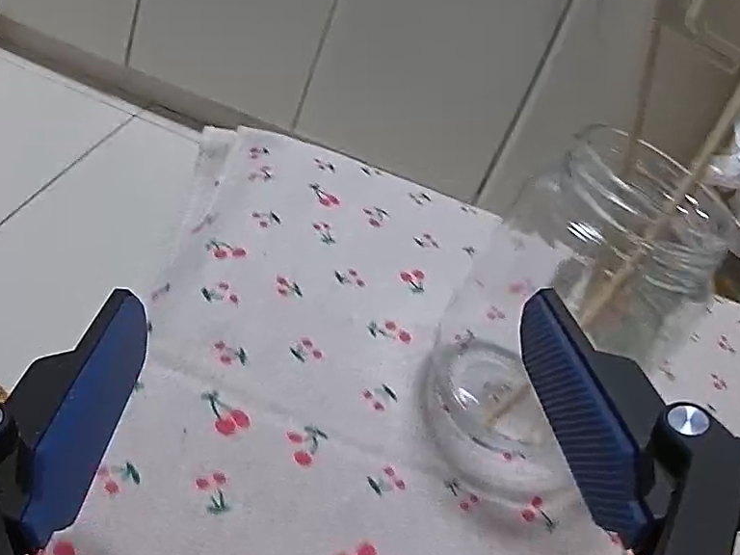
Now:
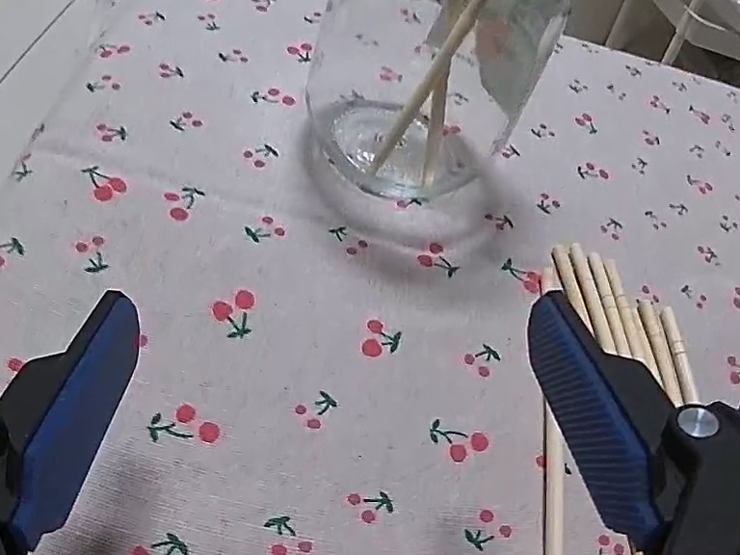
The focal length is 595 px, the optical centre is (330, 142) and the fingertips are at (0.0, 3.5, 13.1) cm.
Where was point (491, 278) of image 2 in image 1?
[584, 533]
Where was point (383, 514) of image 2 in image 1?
out of view
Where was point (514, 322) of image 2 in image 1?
out of view
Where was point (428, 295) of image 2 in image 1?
[531, 550]
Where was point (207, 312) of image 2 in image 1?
out of view
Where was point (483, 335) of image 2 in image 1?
out of view
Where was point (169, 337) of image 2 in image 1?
out of view
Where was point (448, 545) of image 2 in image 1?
out of view
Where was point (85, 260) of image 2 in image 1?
[206, 498]
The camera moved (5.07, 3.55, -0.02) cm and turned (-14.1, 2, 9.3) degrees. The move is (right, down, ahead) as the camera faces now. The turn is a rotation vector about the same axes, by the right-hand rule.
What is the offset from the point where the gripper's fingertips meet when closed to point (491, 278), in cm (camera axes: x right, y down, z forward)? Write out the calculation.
Same point in image 1: (584, 533)
Lens distortion: too large to triangulate
Depth ≈ 21.0 cm
Right of the camera ≈ 6.0 cm
Down from the camera ≈ 5.1 cm
From the fingertips = (right, down, depth) − fingertips = (6.0, 5.1, 21.0) − (0.0, 3.5, 13.1) = (6.0, 1.6, 7.9) cm
Between the fingers? no
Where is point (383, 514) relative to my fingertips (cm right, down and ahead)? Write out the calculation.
Same point in image 1: out of view, so can't triangulate
Depth ≈ 13.8 cm
Right of the camera ≈ 1.4 cm
Down from the camera ≈ 10.1 cm
From the fingertips = (right, down, depth) − fingertips = (1.4, 10.1, 13.8) − (0.0, 3.5, 13.1) = (1.4, 6.6, 0.7) cm
Between the fingers? no
